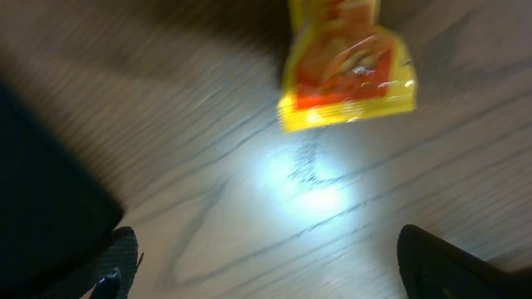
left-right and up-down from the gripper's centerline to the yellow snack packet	right by 0.039 m, up by 0.047 m
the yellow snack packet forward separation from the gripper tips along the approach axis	0.051 m
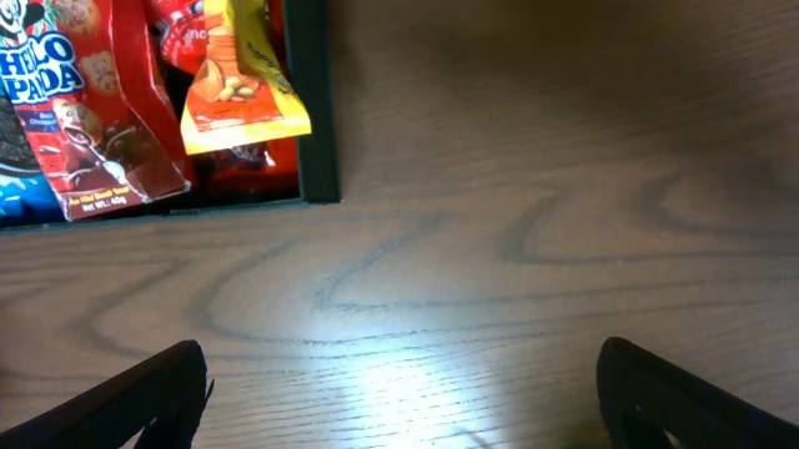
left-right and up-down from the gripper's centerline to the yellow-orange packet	left by 0.075 m, up by 0.040 m
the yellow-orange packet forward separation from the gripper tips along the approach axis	0.127 m
